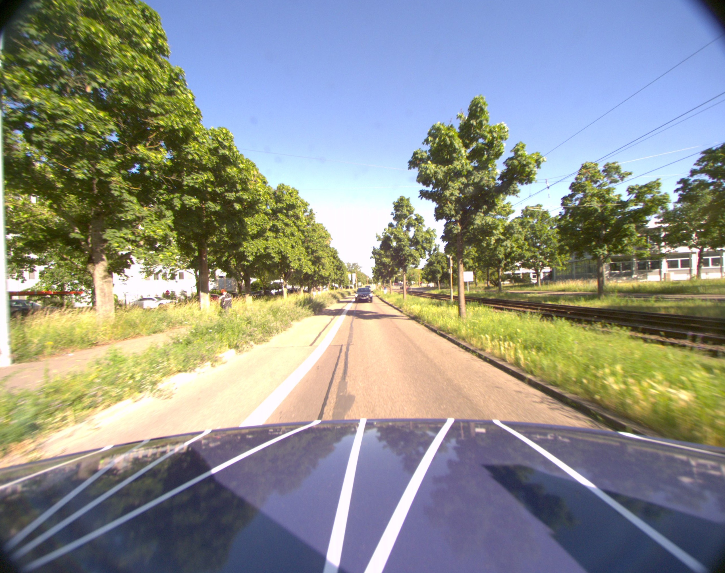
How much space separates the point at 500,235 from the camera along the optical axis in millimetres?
8396

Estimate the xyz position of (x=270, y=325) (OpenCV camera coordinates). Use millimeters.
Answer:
(-2976, 1258, 8351)

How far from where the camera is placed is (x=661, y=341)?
7545 mm

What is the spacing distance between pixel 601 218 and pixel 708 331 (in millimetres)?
9269

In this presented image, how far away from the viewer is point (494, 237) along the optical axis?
8287 millimetres

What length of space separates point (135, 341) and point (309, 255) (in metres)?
24.1

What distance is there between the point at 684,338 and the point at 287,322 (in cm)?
1183

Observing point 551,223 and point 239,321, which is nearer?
point 239,321

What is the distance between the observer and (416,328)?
9949 mm

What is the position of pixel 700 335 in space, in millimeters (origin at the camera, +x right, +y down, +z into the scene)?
(10484, 1523, 7958)

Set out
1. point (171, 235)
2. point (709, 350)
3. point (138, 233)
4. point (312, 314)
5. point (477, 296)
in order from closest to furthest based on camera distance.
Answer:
point (709, 350), point (138, 233), point (171, 235), point (312, 314), point (477, 296)

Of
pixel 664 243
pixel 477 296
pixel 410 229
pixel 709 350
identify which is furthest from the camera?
pixel 664 243

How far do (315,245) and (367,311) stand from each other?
15.9m

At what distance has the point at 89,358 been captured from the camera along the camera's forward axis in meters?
6.44

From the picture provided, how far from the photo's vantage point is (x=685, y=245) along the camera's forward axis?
33084 mm

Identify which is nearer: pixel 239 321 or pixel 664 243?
pixel 239 321

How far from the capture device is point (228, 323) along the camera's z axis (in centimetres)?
714

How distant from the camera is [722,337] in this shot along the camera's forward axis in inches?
294

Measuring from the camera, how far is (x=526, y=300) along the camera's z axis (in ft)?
70.1

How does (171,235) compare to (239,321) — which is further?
(171,235)

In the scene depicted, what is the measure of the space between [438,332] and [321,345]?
12.6 feet

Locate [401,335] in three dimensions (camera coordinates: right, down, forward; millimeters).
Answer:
(1335, 1663, 8791)

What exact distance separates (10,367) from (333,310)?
46.9 ft
